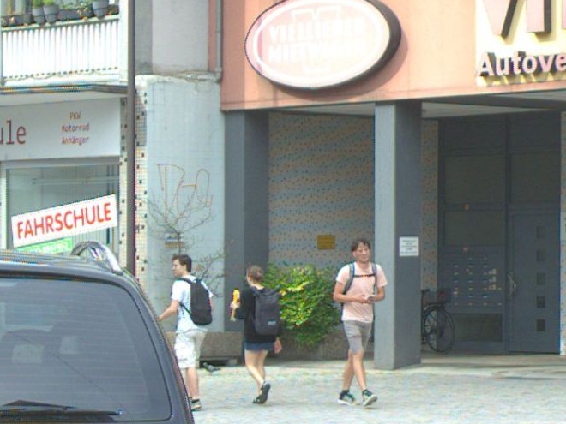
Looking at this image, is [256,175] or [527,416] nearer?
[527,416]

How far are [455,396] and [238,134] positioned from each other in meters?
8.40

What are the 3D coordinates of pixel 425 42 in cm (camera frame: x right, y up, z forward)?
(186, 220, 3853)

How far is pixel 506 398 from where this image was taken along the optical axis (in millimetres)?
33514

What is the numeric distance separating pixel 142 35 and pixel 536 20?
261 inches

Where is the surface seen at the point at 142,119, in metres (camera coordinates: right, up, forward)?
(-1.96, 1.29, 41.08)

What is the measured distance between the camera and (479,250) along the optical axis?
4349 centimetres

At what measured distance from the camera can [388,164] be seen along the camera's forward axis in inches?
1705

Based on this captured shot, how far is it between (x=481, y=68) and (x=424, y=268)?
283 cm

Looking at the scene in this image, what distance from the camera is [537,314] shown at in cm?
4258

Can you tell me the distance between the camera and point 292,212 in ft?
137

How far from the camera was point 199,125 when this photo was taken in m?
40.9

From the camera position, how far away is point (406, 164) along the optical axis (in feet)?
128

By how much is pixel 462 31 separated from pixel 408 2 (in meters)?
1.13

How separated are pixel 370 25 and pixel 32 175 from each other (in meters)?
6.52

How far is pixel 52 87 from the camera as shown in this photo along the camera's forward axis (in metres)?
42.9

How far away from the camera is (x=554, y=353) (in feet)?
139

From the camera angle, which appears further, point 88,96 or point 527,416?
point 88,96

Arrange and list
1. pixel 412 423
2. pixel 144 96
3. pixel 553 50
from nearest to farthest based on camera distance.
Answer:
pixel 412 423, pixel 553 50, pixel 144 96

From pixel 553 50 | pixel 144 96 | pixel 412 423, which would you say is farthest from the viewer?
pixel 144 96

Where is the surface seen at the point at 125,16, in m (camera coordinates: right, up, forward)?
(-2.21, 2.72, 41.34)

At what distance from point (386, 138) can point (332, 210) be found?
4.84ft

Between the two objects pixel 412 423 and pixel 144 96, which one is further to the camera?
pixel 144 96
